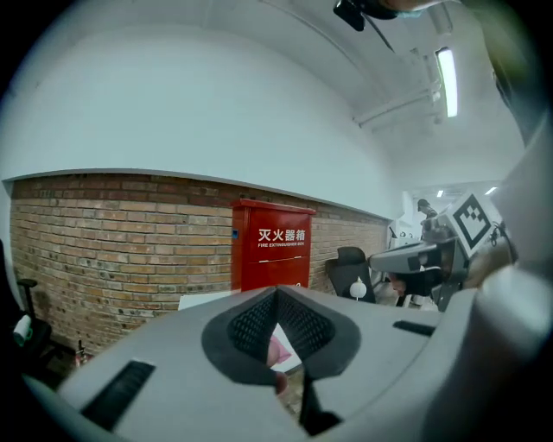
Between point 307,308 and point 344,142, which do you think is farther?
point 344,142

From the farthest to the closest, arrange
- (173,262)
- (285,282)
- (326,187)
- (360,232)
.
(360,232)
(326,187)
(173,262)
(285,282)

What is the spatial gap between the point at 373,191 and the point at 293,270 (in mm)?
1922

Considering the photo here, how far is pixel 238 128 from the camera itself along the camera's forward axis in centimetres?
67.5

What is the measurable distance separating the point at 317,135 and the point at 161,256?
1502 mm

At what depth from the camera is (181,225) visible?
65.7 cm

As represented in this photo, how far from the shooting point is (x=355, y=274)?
109.1 centimetres

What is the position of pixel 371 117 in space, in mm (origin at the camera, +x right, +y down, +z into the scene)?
(1425, -1537, 1337)

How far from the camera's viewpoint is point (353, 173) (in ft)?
4.396

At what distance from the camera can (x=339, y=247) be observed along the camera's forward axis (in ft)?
4.621

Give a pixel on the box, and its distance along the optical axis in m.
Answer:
(271, 246), 0.491 m

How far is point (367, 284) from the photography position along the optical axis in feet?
3.424

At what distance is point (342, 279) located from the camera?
1054 mm

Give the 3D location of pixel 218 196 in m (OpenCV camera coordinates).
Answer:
(-0.356, -0.159, 0.765)

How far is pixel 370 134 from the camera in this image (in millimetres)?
1822

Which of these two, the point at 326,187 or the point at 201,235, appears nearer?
the point at 201,235

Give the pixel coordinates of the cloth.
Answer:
[279,351]

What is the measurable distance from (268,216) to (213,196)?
0.464 metres

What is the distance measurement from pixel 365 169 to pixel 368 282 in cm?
147.5
